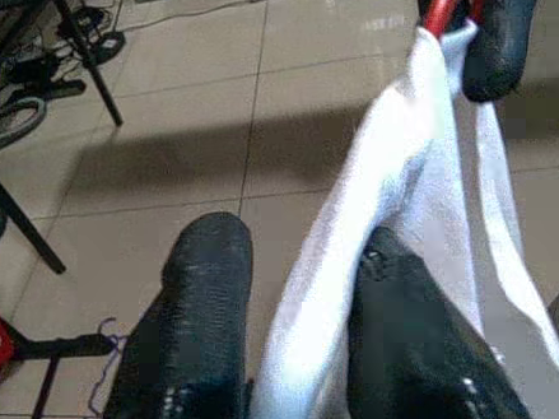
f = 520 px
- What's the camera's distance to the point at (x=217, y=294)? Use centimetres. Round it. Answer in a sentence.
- The z-distance from the camera to the point at (x=217, y=294) is 7 centimetres.
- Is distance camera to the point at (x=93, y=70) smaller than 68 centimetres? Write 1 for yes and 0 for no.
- 0
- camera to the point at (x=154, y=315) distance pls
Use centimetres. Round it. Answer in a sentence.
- Measured from the camera, the point at (x=154, y=315) is 7 centimetres away.
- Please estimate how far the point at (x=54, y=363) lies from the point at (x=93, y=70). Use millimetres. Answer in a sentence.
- The point at (x=54, y=363) and the point at (x=93, y=70) are 828 millimetres apart.
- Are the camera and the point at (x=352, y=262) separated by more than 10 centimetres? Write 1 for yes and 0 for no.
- 0
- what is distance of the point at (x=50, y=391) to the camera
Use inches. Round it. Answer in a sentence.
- The range from the camera to the point at (x=50, y=391) is 41 inches.
